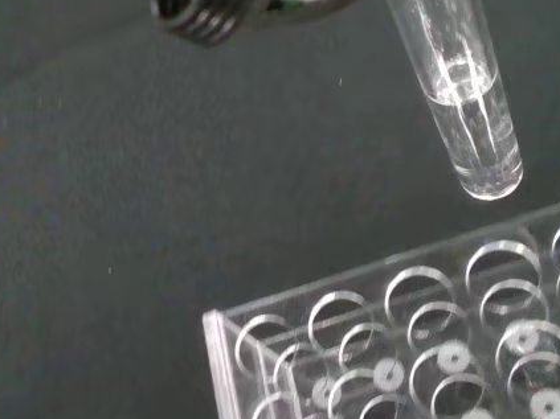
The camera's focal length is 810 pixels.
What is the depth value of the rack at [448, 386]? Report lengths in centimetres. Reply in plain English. The distance from the camera to the rack at [448, 386] is 28.7 centimetres.
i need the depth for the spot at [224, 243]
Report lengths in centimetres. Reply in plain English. From the viewpoint of this photo, the spot at [224, 243] is 34.2 centimetres away.
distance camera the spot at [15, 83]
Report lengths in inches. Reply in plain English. The z-distance from the camera to the spot at [15, 83] is 16.5 inches.
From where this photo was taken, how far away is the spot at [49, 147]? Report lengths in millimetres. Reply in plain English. Along the camera's viewing axis, the spot at [49, 147] is 394 millimetres out.
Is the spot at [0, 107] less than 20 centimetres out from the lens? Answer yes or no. No.
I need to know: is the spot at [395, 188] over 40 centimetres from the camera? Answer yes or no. No.
